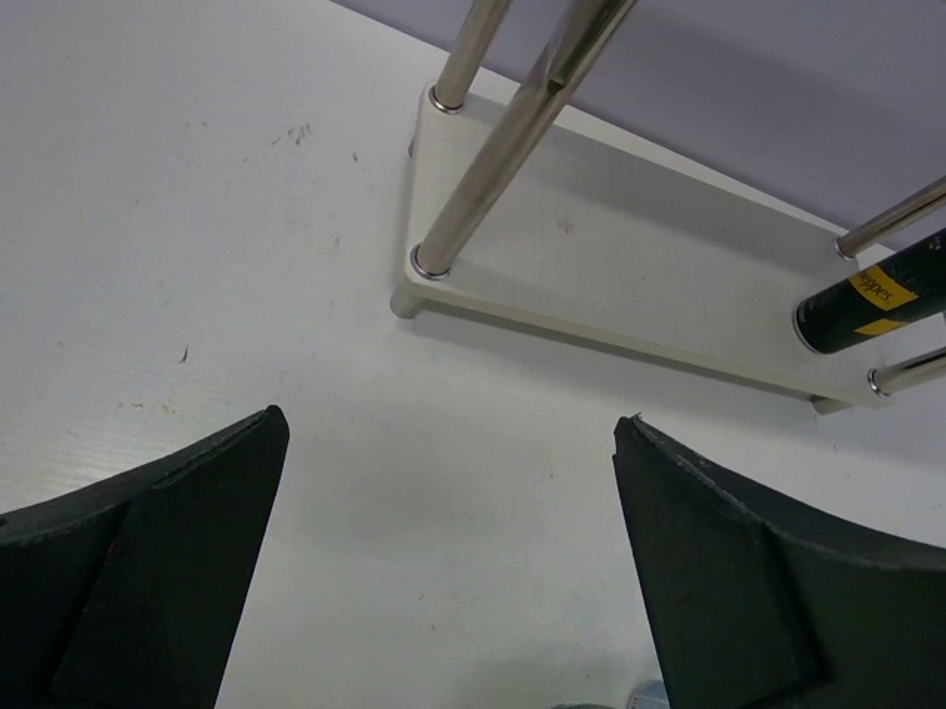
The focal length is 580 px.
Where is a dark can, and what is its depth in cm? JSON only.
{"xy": [902, 288], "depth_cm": 45.1}
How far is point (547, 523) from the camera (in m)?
0.44
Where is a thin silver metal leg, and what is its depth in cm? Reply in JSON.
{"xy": [589, 22], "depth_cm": 23.0}
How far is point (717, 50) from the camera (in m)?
0.56
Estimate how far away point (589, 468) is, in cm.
46.9
